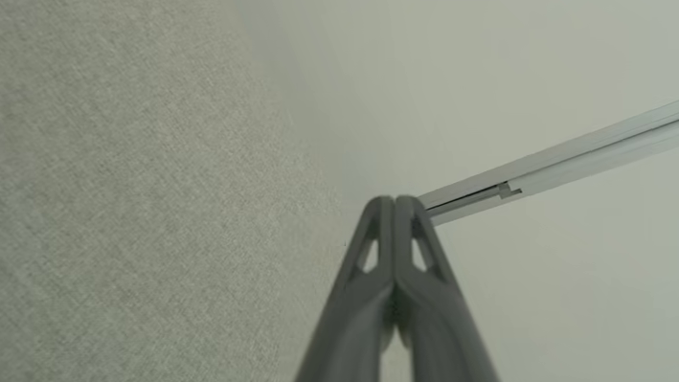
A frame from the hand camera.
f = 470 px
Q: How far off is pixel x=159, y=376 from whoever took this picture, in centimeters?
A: Its depth is about 20.3 cm.
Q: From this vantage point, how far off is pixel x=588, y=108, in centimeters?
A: The camera is 62.4 cm from pixel x=588, y=108.
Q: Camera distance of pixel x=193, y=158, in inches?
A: Around 10.6 in.
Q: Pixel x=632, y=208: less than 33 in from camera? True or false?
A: true
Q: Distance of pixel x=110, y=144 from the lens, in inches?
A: About 8.9 in from the camera.
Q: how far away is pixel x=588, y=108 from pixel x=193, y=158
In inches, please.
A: Just about 22.4 in.
